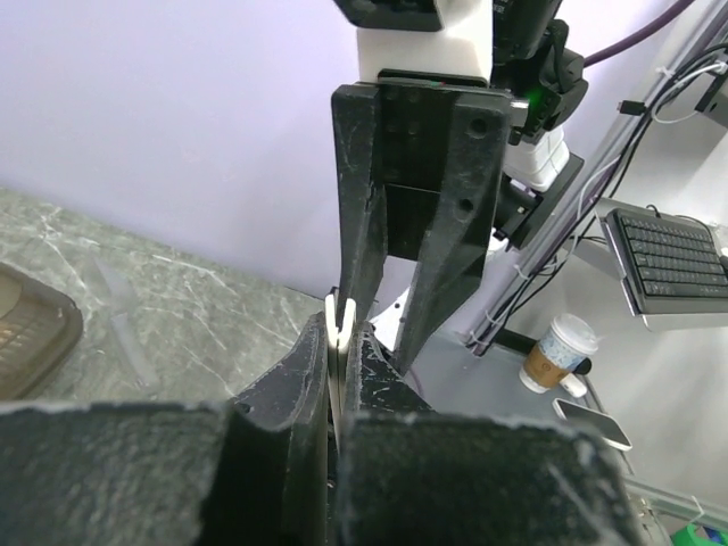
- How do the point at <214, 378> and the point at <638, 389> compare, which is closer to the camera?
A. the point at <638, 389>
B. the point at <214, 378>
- B
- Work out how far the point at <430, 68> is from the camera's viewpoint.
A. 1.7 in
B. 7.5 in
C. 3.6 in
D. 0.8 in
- B
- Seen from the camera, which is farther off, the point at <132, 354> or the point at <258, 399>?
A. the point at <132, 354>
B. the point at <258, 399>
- A
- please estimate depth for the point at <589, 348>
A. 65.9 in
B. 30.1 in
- B
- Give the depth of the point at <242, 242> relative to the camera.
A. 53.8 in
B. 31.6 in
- B
